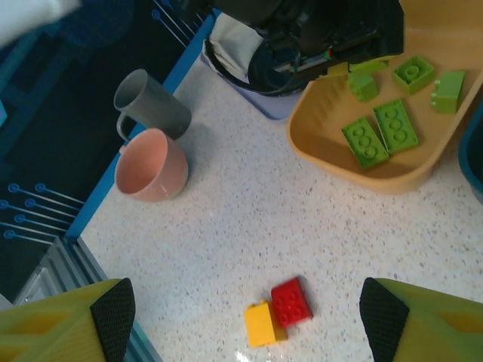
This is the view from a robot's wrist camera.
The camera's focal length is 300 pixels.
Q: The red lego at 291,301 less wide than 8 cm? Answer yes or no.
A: yes
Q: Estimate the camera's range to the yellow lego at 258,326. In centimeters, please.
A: 31.1 cm
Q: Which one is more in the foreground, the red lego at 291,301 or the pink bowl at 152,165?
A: the red lego
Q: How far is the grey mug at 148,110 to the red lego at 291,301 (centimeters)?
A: 36.6 cm
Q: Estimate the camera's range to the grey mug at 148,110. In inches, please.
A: 19.1 in
